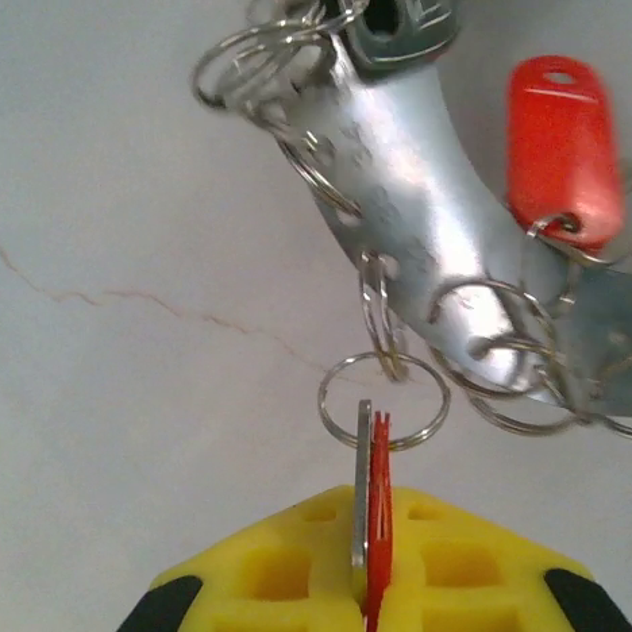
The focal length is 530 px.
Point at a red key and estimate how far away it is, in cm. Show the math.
Pixel: (562, 139)
Opposite edges: (507, 155), (617, 155)
Apparent span = 617 - 507 = 110 px
Actual span: about 2.0 cm
Depth = focal length * actual span / apparent span = 530 * 2.0 / 110 = 9.6 cm
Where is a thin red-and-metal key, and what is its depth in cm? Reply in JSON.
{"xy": [373, 470], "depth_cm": 6.5}
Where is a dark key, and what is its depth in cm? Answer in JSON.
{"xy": [400, 24], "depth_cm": 8.1}
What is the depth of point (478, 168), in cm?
14.1
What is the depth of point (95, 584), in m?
0.274
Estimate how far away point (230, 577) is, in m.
0.063
